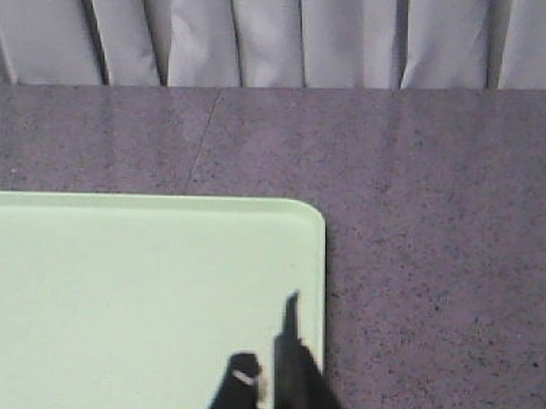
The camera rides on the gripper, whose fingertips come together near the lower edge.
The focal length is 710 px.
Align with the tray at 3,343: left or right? left
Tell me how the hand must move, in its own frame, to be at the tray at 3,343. 157 mm to the left, 155 mm down, 275 mm forward
